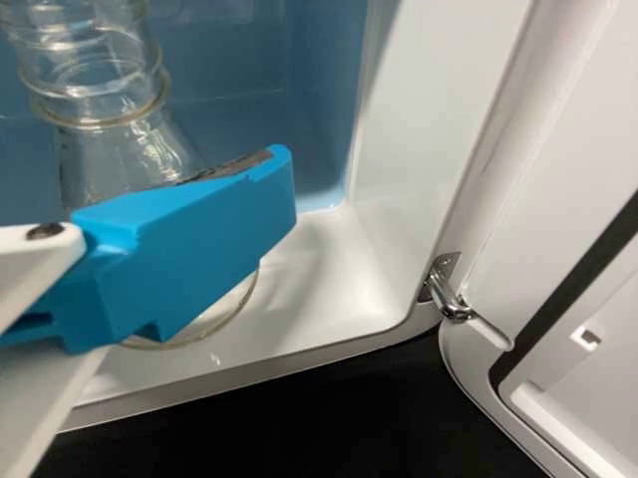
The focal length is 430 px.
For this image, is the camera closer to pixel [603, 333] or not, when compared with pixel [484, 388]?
Yep
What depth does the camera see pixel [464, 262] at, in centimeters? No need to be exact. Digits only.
16
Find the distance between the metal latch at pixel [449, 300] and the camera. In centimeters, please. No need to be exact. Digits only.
17
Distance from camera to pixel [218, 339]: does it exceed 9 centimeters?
Yep
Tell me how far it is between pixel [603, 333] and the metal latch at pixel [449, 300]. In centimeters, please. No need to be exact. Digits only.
5
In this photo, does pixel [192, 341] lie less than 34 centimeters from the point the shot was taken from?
Yep
